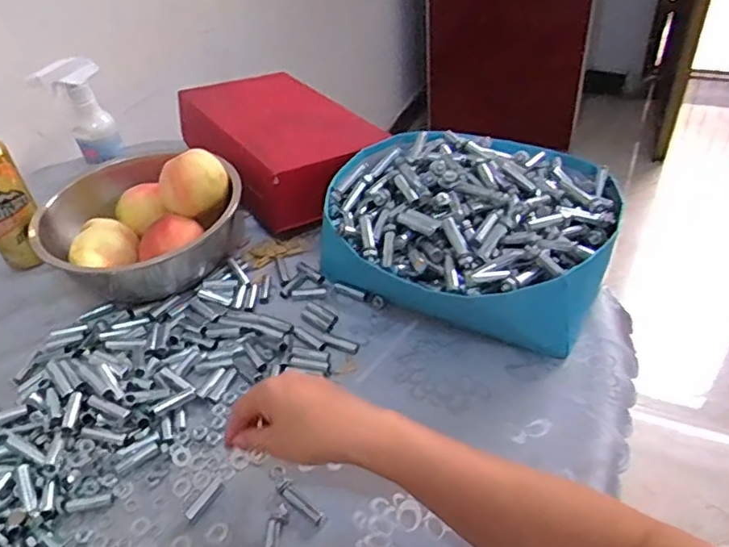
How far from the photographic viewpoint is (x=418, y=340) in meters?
0.609

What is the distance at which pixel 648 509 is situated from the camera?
1.244 metres

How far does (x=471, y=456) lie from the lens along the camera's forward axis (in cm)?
40.7

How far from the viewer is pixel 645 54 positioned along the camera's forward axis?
2560 mm

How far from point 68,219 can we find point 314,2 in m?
1.596

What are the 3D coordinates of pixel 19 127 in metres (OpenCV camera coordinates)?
(-0.550, -0.232, 0.924)

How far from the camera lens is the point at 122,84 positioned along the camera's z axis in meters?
1.056

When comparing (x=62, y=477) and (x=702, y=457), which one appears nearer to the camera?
(x=62, y=477)

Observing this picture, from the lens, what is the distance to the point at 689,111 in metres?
2.359

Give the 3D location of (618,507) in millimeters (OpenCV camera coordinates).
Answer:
(163, 150, 392)

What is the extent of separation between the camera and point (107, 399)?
1.761 ft

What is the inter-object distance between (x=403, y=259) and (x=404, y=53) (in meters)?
1.784

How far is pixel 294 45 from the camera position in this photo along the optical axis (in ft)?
6.915

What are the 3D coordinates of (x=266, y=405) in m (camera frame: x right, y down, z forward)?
(-0.072, 0.097, 0.437)

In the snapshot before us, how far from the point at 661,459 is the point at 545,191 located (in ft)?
3.038

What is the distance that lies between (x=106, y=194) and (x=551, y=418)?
55.6 cm

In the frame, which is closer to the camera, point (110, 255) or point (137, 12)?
point (110, 255)

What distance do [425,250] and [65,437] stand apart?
0.370m

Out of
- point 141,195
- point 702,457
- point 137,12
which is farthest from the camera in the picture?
point 702,457

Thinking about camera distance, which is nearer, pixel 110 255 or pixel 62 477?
pixel 62 477

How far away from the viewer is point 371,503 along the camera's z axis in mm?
488

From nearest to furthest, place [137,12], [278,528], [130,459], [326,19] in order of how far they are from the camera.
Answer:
[278,528]
[130,459]
[137,12]
[326,19]

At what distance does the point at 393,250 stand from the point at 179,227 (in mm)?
250
